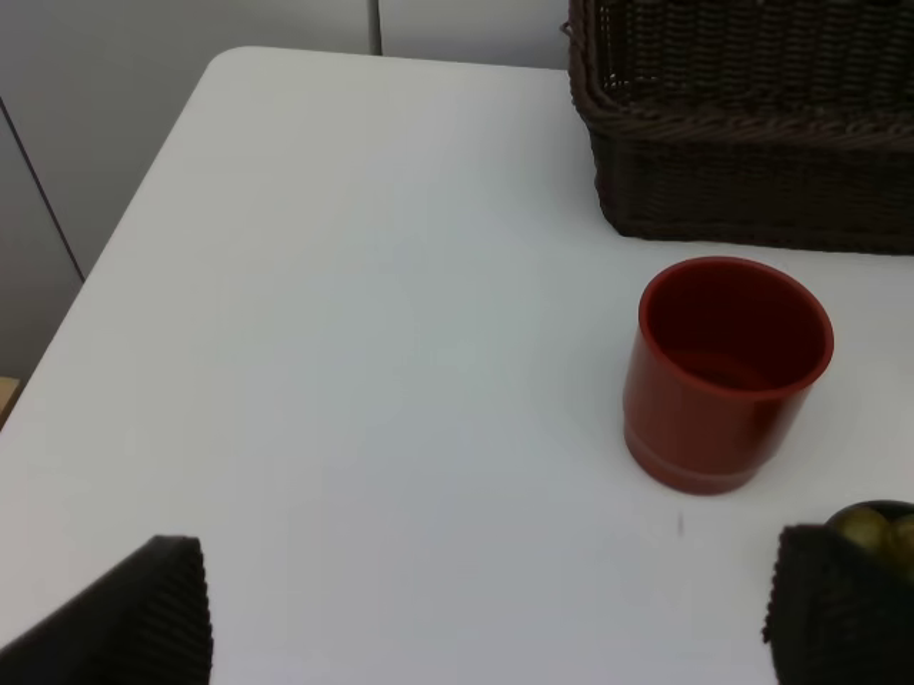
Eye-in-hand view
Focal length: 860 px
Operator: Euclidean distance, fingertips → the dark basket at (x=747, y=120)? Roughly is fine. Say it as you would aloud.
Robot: thirty-seven centimetres
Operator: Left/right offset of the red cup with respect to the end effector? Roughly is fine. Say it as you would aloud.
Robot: right thirteen centimetres
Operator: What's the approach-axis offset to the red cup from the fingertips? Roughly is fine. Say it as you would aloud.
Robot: twenty-nine centimetres
